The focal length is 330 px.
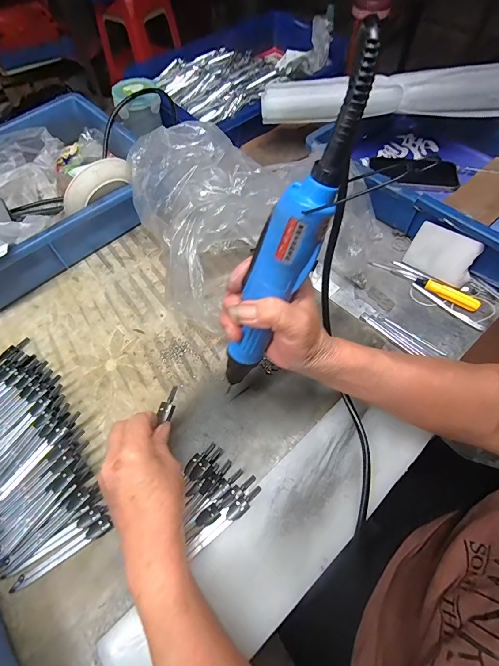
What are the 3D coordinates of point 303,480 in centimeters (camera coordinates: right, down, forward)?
(5.5, 14.9, 33.8)

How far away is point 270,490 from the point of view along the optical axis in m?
0.335

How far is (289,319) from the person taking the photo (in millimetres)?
242

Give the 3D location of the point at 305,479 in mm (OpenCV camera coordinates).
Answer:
(57, 148, 339)

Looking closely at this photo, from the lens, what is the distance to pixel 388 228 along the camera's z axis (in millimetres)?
511

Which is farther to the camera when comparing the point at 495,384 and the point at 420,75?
the point at 420,75

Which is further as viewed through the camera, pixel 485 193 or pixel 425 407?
pixel 485 193

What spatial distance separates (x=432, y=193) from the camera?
54.9 cm

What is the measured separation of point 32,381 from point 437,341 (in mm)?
487

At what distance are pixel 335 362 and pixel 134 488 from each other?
189 mm

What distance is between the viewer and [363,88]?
6.54 inches

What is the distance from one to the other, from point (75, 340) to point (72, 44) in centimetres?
190.8

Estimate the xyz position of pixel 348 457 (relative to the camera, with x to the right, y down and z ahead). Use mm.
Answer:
(103, 129, 347)

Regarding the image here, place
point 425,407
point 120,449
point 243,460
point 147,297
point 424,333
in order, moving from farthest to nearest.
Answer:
point 147,297 > point 424,333 > point 243,460 > point 425,407 > point 120,449

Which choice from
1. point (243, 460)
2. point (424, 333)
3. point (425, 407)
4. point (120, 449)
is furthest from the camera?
point (424, 333)

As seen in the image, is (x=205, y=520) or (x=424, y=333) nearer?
(x=205, y=520)

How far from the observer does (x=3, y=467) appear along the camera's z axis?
1.141 ft

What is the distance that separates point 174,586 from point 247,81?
2.497 ft

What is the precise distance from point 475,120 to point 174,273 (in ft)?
1.695

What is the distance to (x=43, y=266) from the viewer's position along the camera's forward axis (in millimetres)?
469

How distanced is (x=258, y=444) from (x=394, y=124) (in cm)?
62.9

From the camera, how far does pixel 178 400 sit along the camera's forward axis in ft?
1.304

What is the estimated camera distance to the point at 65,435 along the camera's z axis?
0.352m
